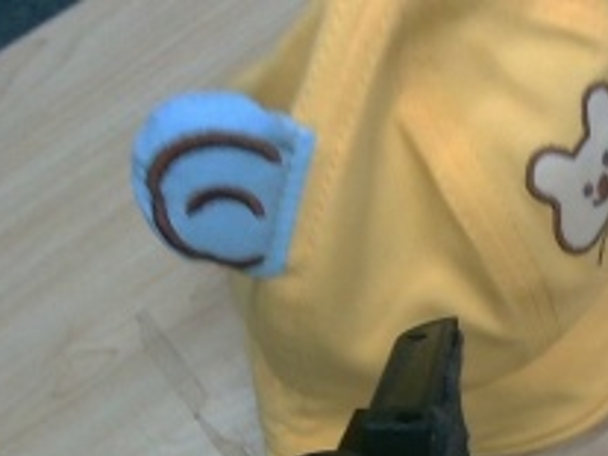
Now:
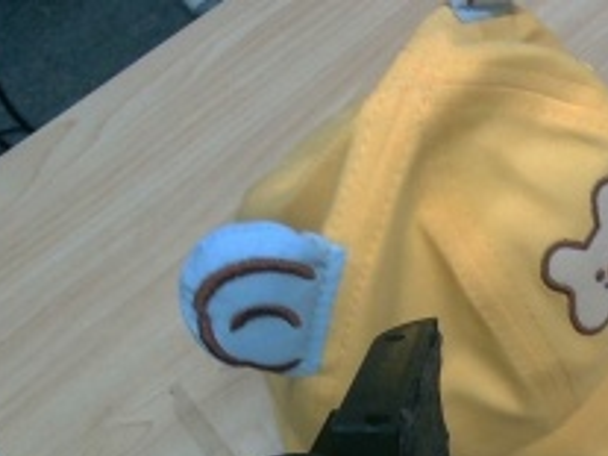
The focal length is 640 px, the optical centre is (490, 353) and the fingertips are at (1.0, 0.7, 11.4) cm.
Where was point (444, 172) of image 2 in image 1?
[425, 66]
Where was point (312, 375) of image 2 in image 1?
[278, 276]
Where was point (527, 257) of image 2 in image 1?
[511, 162]
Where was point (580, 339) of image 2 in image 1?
[564, 258]
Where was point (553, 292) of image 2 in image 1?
[538, 203]
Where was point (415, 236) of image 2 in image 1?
[392, 133]
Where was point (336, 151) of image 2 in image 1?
[307, 26]
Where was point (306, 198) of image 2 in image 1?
[276, 80]
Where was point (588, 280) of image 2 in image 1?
[576, 194]
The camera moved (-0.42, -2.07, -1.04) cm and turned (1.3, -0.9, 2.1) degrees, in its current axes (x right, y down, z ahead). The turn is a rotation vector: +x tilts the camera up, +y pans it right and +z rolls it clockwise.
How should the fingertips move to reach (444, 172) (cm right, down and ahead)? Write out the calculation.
In image 1: (425, 66)
Lens distortion: small
With the camera's turn undone = (425, 66) rotated by (-1.3, 0.9, -2.1) degrees = (426, 86)
Shift in y = 86 - 172 = -86 px
Pixels from centre = 86 - 353 = -267 px
Depth = (focal length · move down - pixels from centre · move ahead) / shift = (640 · (-2.07) - (-267) · (-1.04)) / (-86) = (-1324.8 - 277.68) / (-86) = -1602.48 / (-86) = 18.6 cm
Right of the camera = (x - centre x) · depth / focal length = (444 - 490) · 18.6 / 640 = -1.3 cm
Down from the camera = (y - centre y) · depth / focal length = (172 - 353) · 18.6 / 640 = -5.3 cm
From the fingertips = (right, down, depth) - fingertips = (-1.3, -5.3, 18.6) - (1.0, 0.7, 11.4) = (-2.3, -6.0, 7.2) cm
Between the fingers? no
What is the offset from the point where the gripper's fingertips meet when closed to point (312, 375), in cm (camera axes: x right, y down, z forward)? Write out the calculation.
In image 1: (278, 276)
Lens distortion: small
With the camera's turn undone = (278, 276) rotated by (-1.3, 0.9, -2.1) degrees = (287, 299)
Shift in y = 299 - 375 = -76 px
Pixels from centre = 299 - 353 = -54 px
Depth = (focal length · move down - pixels from centre · move ahead) / shift = (640 · (-2.07) - (-54) · (-1.04)) / (-76) = (-1324.8 - 56.16) / (-76) = -1380.96 / (-76) = 18.2 cm
Right of the camera = (x - centre x) · depth / focal length = (312 - 490) · 18.2 / 640 = -5.1 cm
Down from the camera = (y - centre y) · depth / focal length = (375 - 353) · 18.2 / 640 = 0.6 cm
From the fingertips = (right, down, depth) - fingertips = (-5.1, 0.6, 18.2) - (1.0, 0.7, 11.4) = (-6.1, -0.1, 6.8) cm
Between the fingers? no
